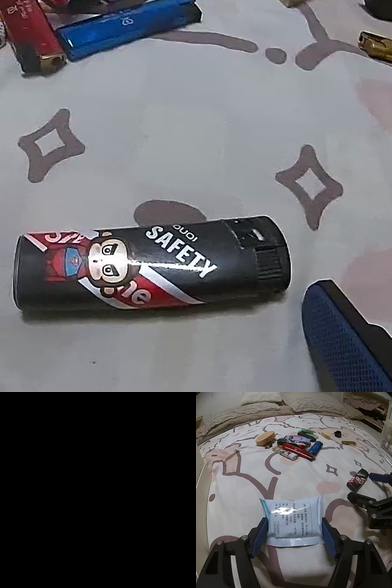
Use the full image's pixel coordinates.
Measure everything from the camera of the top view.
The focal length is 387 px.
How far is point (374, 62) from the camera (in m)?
0.186
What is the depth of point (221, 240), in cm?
10.9
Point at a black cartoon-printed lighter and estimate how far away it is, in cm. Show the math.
Location: (151, 264)
Edges: (148, 227), (154, 310)
Apparent span = sqrt((154 - 148)^2 + (310 - 227)^2) = 83 px
Real span ≈ 2.4 cm
Depth = focal length * real span / apparent span = 387 * 2.4 / 83 = 11.2 cm
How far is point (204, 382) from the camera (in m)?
0.095
